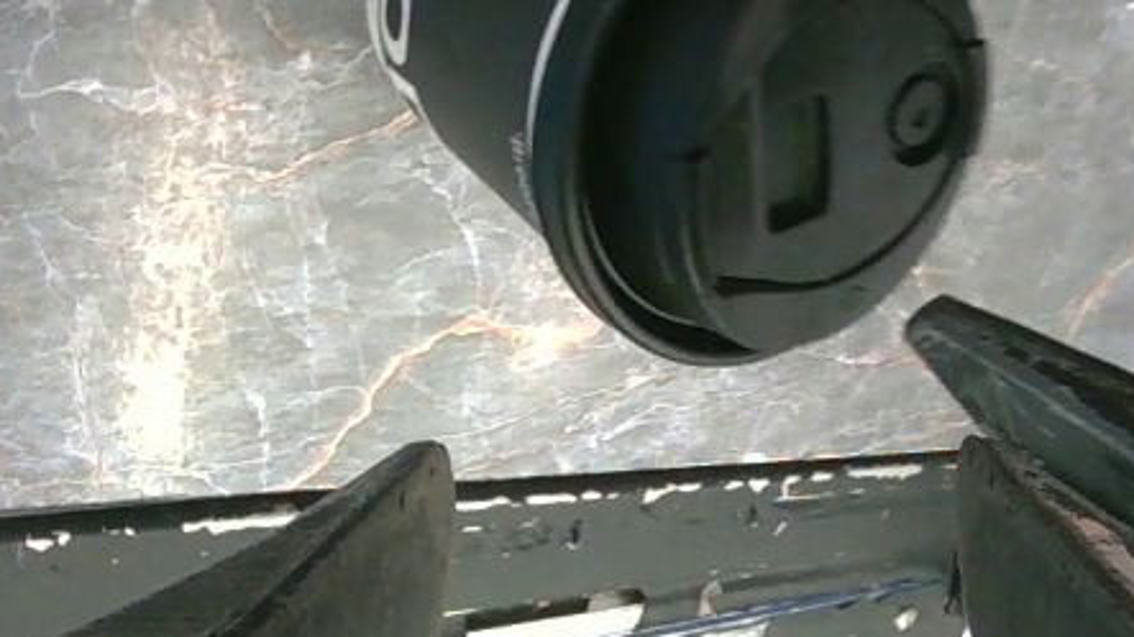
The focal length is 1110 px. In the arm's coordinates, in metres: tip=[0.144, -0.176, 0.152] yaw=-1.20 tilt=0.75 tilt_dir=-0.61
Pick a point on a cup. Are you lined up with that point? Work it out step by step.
Cup: pixel (712, 98)
Where the gripper would land, going straight down: (307, 169)
Error right in the image ≈ 0.020 m
Error up in the image ≈ 0.041 m
Image right, in the arm's axes = (cos(yaw), sin(yaw)) = (cos(-1.20), sin(-1.20)) = (0.362, -0.932)
Image up, in the arm's axes = (-sin(yaw), cos(yaw)) = (0.932, 0.362)
Move = error right · image right + error up · image up = 0.020 · (0.362, -0.932) + 0.041 · (0.932, 0.362) = (0.045, -0.004) m
Goal = tip + move = (0.144, -0.176) + (0.045, -0.004) = (0.189, -0.180) m
Distance to move = √(0.045² + (-0.004)²) = 0.045 m
Lined up (within 0.02 m)? 0.045 ≥ 0.02, so no
